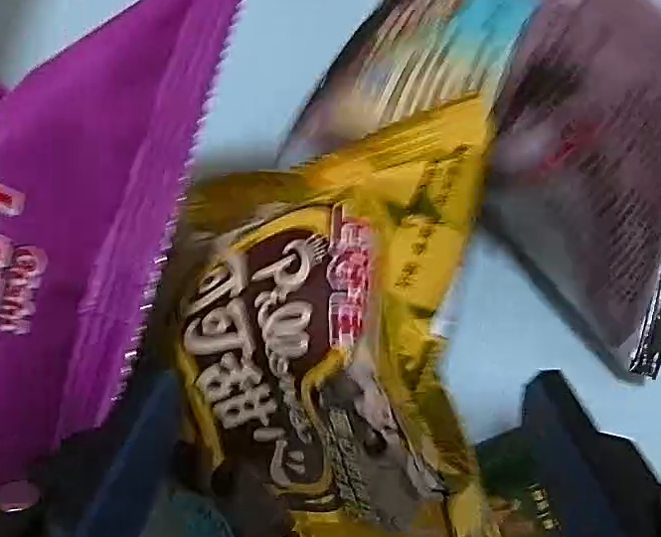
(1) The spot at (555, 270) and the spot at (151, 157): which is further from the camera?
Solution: The spot at (555, 270) is the more distant one.
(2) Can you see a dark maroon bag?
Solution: yes
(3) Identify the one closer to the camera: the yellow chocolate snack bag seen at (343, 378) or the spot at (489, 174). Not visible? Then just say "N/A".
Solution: The yellow chocolate snack bag seen at (343, 378).
